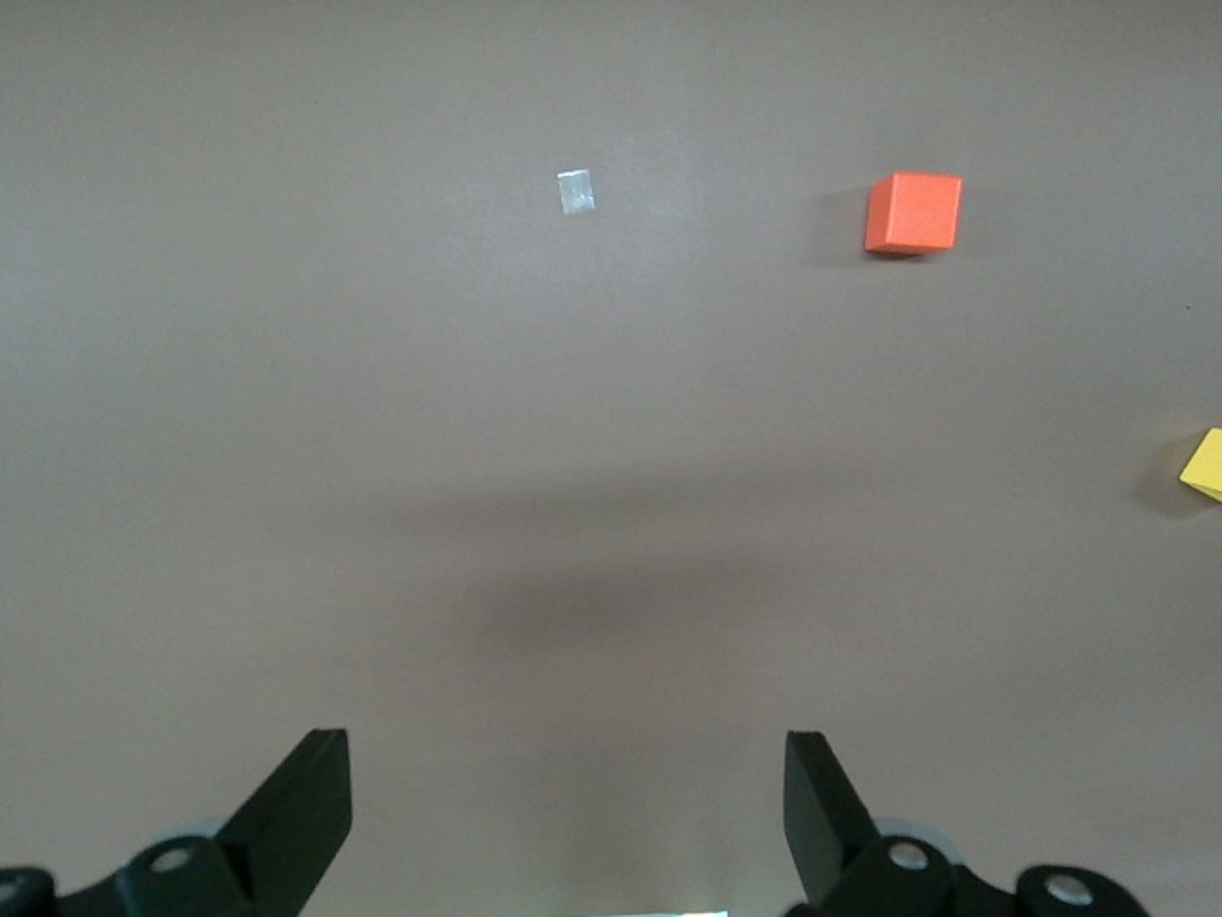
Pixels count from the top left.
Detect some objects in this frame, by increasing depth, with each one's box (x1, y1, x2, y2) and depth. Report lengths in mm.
1. red cube: [865, 172, 962, 254]; 517 mm
2. small silver square: [558, 170, 596, 214]; 557 mm

